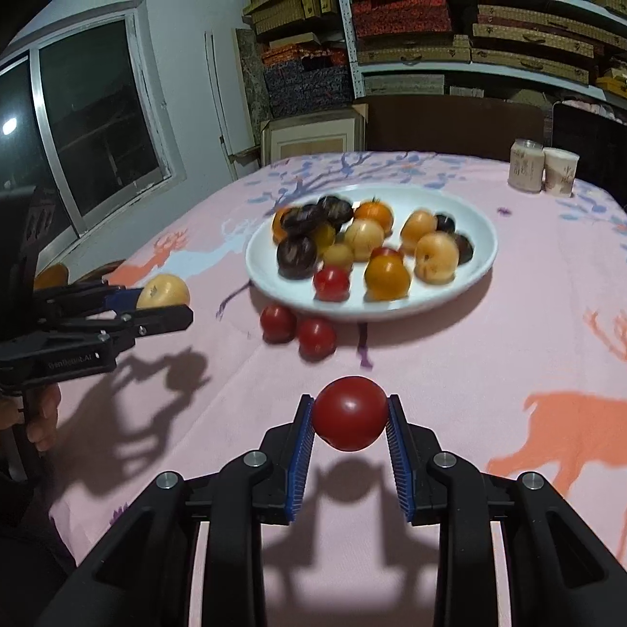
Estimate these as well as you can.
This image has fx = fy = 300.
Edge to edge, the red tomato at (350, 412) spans 2.8 cm.
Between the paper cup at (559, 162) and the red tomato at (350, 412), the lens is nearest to the red tomato.
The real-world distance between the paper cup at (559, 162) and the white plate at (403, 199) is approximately 31.3 cm.
